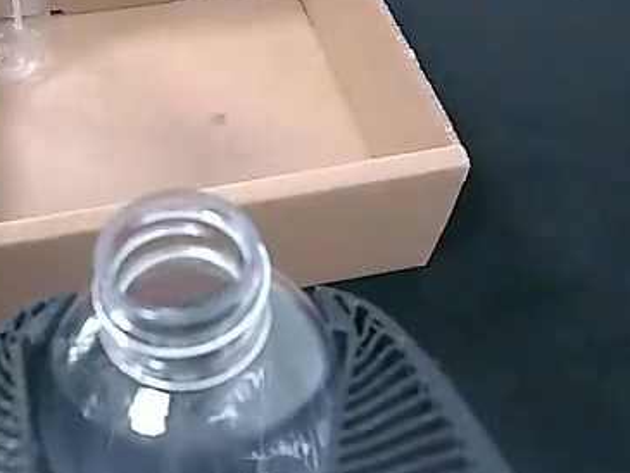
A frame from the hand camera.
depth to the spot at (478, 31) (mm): 300
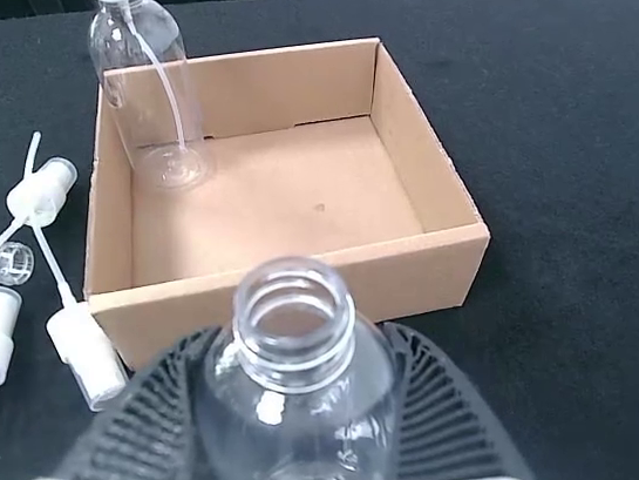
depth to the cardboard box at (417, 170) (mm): 252
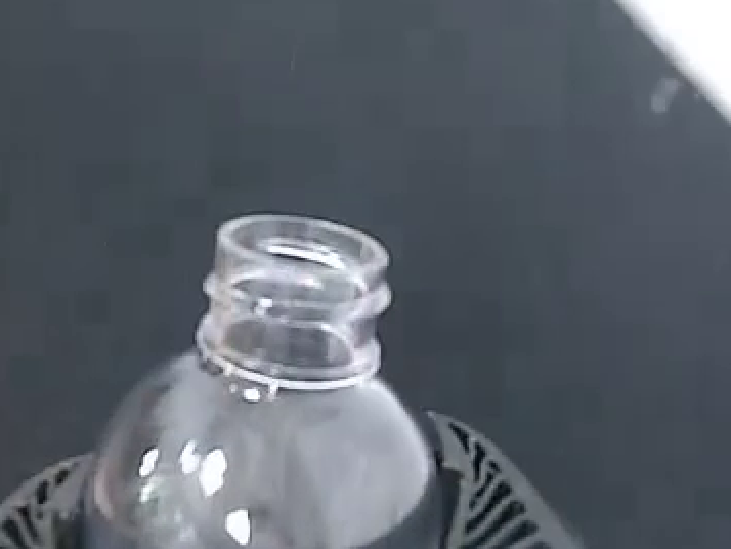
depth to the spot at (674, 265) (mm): 325
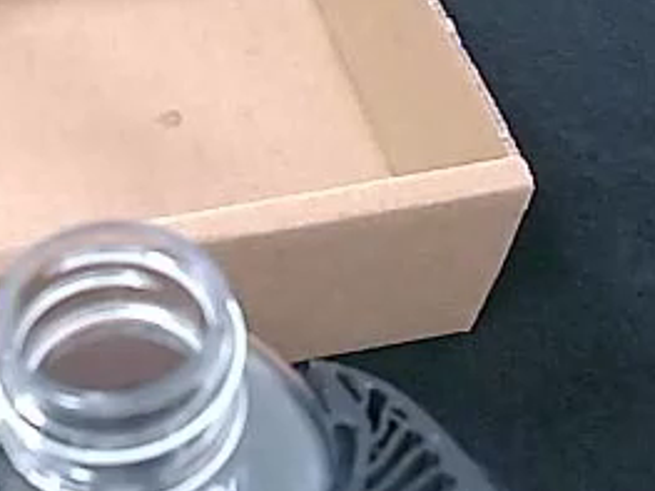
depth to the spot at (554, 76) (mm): 288
